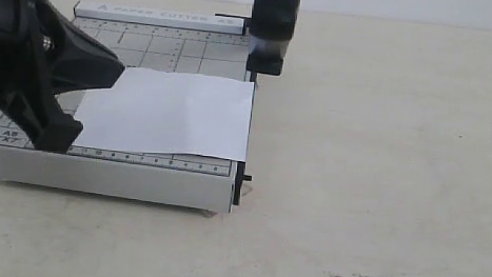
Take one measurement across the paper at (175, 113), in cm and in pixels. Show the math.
True size: about 12.8 cm
Endpoints: (81, 105), (250, 120)
Size in the image = sqrt((250 - 81)^2 + (120 - 105)^2) = 170 px
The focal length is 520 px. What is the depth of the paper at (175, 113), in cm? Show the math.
Distance from the camera = focal length * true size / size in the image = 520 * 12.8 / 170 = 39.2 cm
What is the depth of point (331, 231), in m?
0.359
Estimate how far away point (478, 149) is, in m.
0.433
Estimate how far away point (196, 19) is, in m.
0.493
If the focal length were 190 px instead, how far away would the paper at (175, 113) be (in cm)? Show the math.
Distance from the camera = focal length * true size / size in the image = 190 * 12.8 / 170 = 14.3 cm
